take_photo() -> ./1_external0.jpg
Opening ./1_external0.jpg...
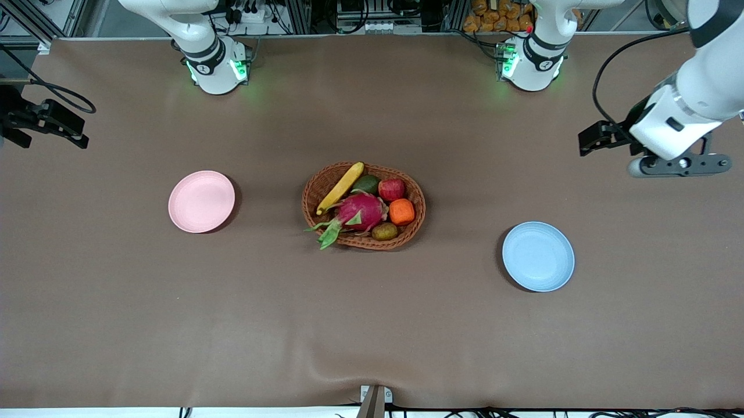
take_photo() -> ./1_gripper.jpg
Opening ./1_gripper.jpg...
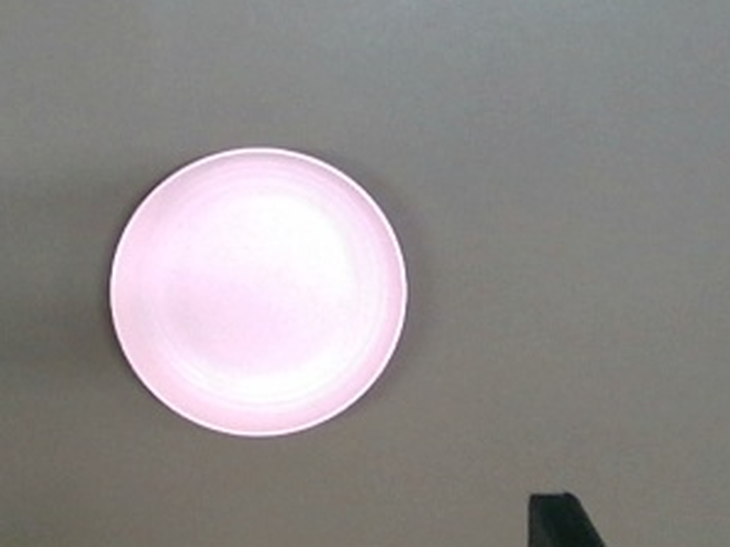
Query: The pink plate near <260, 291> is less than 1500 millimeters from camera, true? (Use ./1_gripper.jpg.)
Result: Yes
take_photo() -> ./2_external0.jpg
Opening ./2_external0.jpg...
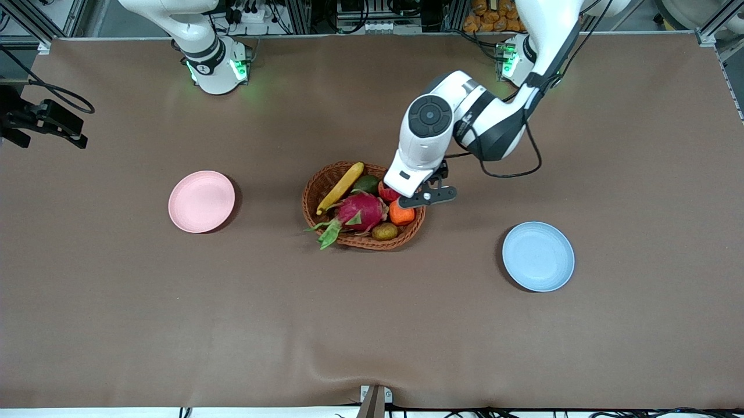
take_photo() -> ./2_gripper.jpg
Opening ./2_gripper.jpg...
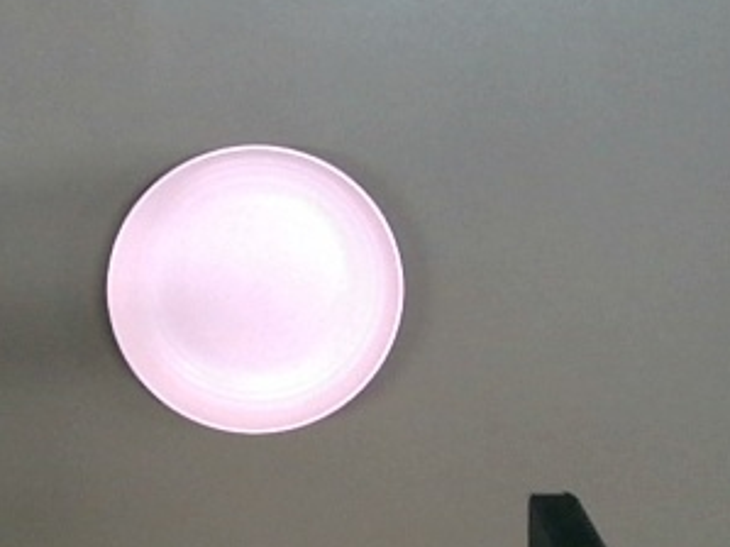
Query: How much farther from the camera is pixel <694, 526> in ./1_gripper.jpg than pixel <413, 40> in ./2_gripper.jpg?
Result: 103 millimeters
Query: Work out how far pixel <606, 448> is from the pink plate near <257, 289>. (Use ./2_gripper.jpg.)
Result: 277 millimeters
